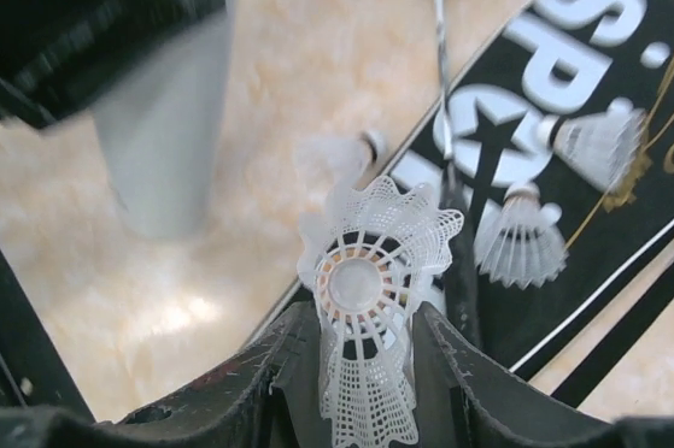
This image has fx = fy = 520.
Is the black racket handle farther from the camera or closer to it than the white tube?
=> farther
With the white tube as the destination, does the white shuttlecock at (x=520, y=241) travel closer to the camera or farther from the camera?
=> closer
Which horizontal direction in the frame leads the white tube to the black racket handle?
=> right
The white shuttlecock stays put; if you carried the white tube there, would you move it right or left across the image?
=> right
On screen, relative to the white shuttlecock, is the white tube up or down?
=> up
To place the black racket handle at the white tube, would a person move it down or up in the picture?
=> up
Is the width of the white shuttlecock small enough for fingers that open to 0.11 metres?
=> yes
